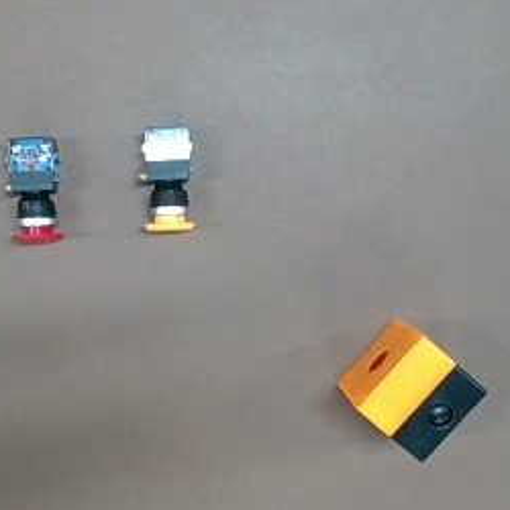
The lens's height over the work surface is 62.1 centimeters.
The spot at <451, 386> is 7.4 centimeters above the work surface.
